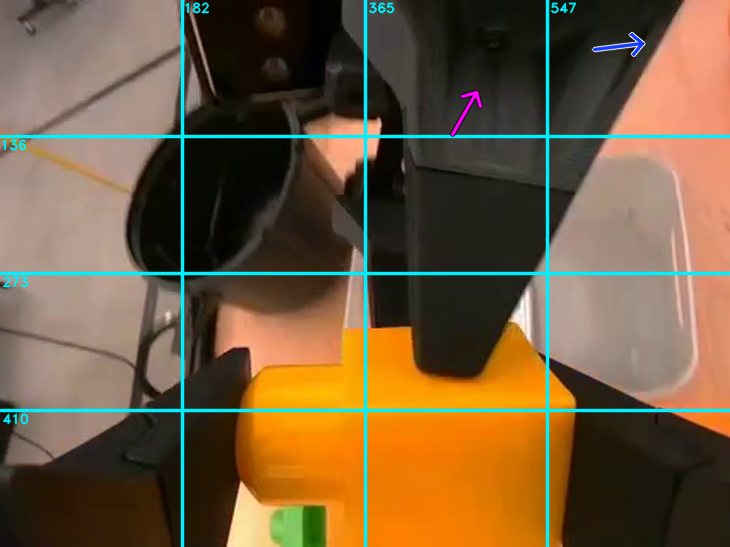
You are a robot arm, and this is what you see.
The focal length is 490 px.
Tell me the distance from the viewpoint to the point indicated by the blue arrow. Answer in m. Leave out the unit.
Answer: 0.069
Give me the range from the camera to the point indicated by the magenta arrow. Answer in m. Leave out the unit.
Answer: 0.078
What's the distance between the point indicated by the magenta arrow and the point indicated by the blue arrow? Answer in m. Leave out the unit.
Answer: 0.022
